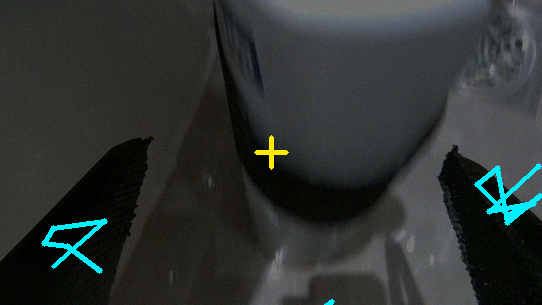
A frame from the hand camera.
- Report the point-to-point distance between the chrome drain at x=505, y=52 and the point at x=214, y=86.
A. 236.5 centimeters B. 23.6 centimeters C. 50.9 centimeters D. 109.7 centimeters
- B
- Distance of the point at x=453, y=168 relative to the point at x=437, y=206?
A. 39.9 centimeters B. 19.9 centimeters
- B
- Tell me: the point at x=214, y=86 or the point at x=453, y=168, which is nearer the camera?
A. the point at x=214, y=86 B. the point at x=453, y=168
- B
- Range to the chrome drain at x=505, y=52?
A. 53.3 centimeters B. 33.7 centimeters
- B
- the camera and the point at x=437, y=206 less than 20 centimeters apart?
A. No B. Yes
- A
